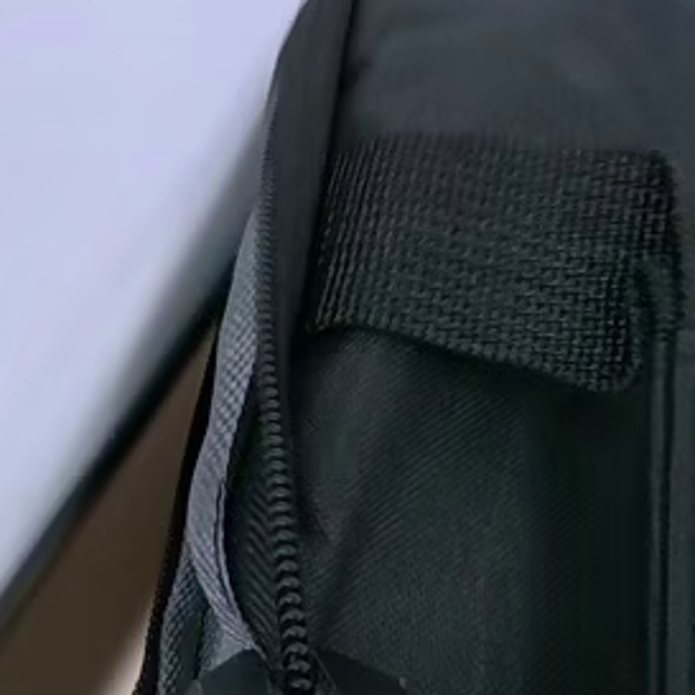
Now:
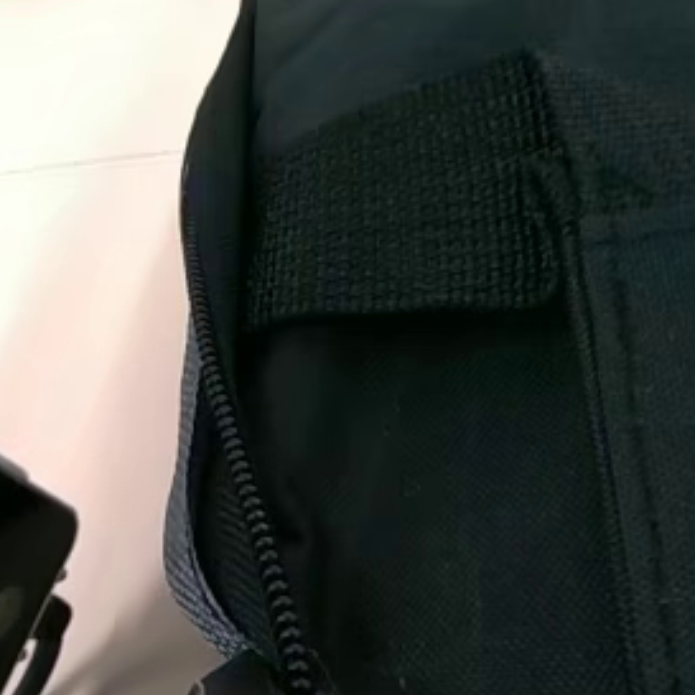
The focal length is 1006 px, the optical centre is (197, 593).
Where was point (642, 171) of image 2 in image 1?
moved
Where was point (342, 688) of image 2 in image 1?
on the gripper
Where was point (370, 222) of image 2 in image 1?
moved
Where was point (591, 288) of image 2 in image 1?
moved
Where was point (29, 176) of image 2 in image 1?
out of view
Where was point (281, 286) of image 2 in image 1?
moved
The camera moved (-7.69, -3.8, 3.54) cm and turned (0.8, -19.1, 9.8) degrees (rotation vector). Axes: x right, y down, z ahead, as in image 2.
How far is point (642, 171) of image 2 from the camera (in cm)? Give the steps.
Match in image 1: it moved, so can't triangulate
Depth ≈ 12.4 cm
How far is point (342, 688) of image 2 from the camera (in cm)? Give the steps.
Match in image 1: it moves with the camera, so can't triangulate
Depth ≈ 8.3 cm
